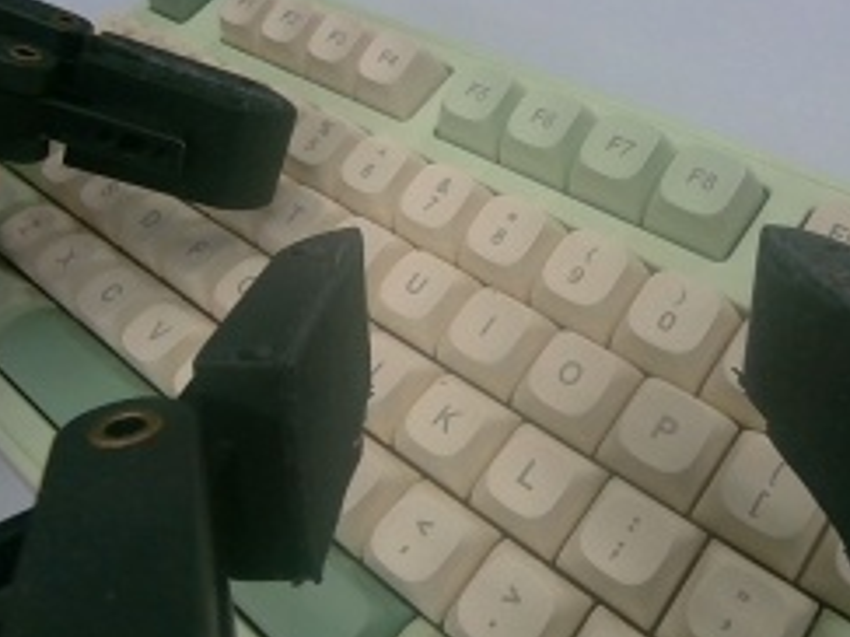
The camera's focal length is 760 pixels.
[request] will need to grip one of the letter keys, how wide is it
[reply] Approximately 0.016 meters.
[request] Tell me the distance from the viewpoint to the letter keys.
[reply] Approximately 0.135 meters.
